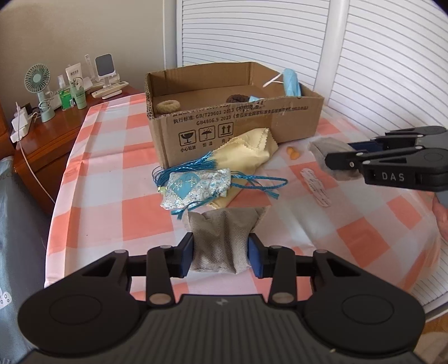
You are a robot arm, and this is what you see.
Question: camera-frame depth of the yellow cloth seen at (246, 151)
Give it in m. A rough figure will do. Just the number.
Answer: 0.26

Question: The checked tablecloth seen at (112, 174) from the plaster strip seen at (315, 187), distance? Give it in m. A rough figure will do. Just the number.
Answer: 0.27

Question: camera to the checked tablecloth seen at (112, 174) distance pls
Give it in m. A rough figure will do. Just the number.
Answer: 0.26

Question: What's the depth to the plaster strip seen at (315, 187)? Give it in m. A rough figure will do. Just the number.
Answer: 0.25

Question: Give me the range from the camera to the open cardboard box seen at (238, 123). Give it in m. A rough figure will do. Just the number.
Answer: 0.25

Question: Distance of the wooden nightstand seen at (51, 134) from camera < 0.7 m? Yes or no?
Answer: Yes.

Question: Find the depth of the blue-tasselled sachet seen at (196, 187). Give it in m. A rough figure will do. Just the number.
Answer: 0.21

